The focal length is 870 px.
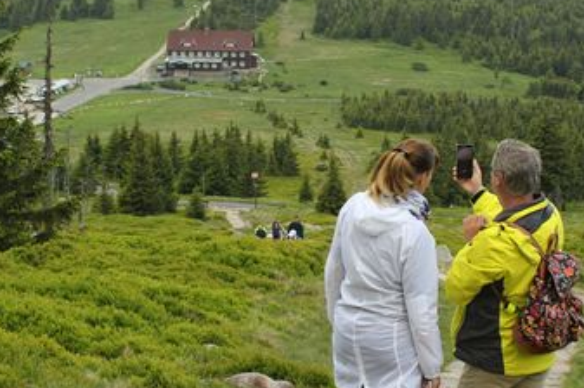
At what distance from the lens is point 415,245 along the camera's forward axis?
6973 mm

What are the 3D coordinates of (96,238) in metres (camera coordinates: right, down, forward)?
(-7.33, 1.66, 32.86)

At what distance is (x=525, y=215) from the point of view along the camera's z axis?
6976 mm

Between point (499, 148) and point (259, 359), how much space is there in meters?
7.23

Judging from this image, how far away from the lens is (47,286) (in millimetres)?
16526

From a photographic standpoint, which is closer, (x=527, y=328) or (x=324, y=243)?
(x=527, y=328)

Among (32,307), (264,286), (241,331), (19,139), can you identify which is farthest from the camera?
(19,139)

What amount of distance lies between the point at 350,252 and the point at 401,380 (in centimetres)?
113

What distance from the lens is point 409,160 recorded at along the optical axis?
23.4 feet

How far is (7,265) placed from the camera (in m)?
20.1

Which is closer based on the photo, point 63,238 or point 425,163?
point 425,163

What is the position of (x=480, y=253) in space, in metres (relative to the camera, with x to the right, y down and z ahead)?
(1.50, 0.48, 6.88)

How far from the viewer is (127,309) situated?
16.4 meters

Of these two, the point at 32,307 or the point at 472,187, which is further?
the point at 32,307

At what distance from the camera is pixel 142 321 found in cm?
1556

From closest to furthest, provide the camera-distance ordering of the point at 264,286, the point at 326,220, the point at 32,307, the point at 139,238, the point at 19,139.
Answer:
the point at 32,307, the point at 264,286, the point at 19,139, the point at 139,238, the point at 326,220

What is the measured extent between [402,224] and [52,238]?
24470 mm

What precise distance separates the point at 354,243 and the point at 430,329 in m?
0.94

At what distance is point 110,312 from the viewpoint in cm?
1553

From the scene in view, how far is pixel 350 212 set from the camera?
719 cm

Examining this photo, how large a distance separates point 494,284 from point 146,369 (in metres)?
6.30

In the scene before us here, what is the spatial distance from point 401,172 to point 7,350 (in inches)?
272

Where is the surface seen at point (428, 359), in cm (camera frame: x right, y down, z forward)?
(112, 135, 710)
